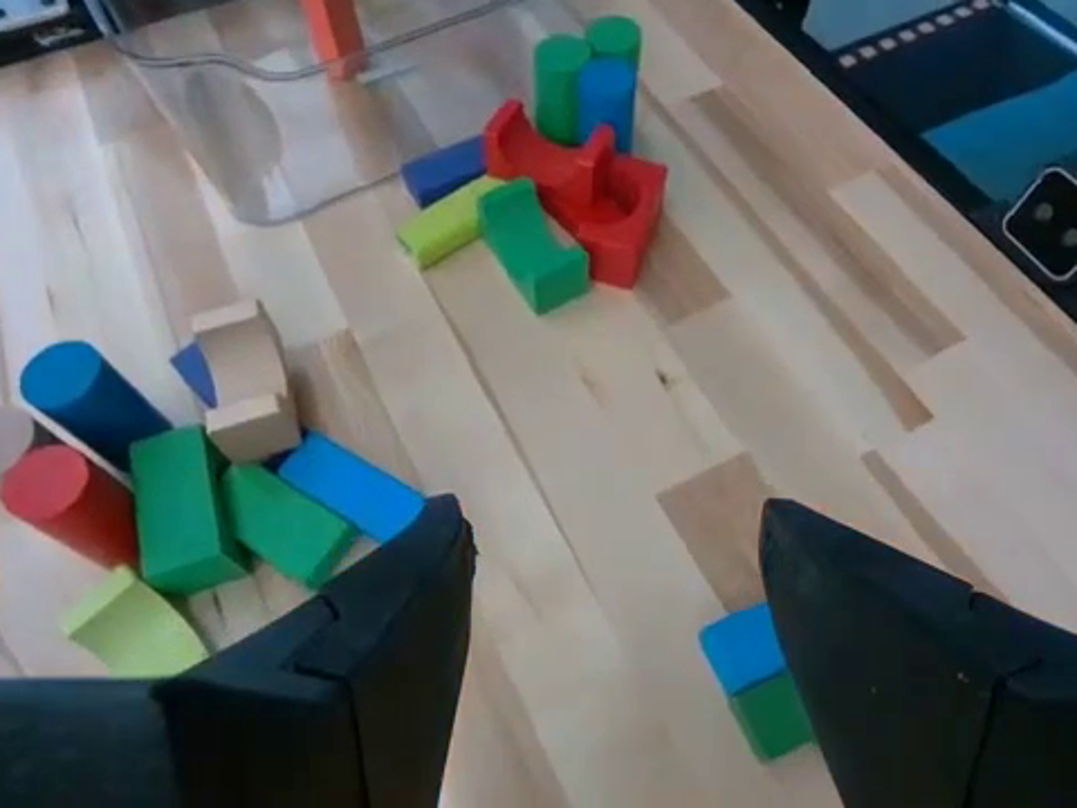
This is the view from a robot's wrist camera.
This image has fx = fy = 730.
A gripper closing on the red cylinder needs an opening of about 1 inch.
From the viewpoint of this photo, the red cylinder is 10 inches away.
